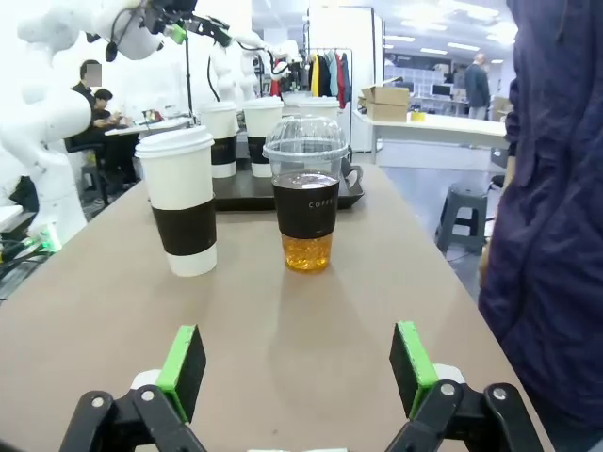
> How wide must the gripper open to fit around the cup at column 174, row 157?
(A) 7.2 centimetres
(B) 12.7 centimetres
A
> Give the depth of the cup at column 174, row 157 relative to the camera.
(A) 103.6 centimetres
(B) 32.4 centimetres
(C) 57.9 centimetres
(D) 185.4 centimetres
B
